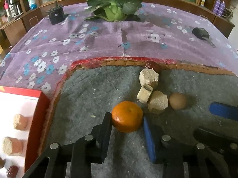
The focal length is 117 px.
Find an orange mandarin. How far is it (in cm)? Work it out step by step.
Location: (127, 116)
Edge pixels: (111, 116), (143, 116)
Apparent size = 143 - 111 = 32 px
Real size ≈ 3.1 cm
Depth = focal length * real size / apparent size = 117 * 3.1 / 32 = 11.3 cm
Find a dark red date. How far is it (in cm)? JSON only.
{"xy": [152, 66], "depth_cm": 16.9}
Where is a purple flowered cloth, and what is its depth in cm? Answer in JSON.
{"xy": [90, 41], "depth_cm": 23.6}
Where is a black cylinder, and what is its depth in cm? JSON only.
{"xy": [56, 14], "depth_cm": 29.1}
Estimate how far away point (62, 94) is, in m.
0.151
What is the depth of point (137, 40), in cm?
23.5
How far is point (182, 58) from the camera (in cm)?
20.8
